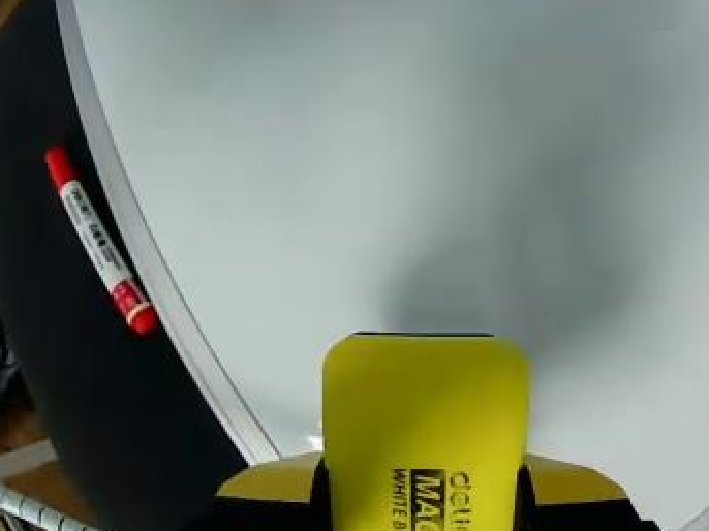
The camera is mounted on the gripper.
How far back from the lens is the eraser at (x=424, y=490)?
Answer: ~86 mm
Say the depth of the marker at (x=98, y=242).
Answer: ~210 mm
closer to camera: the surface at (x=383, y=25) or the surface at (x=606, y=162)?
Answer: The surface at (x=606, y=162)
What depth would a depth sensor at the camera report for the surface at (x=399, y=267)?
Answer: ~177 mm
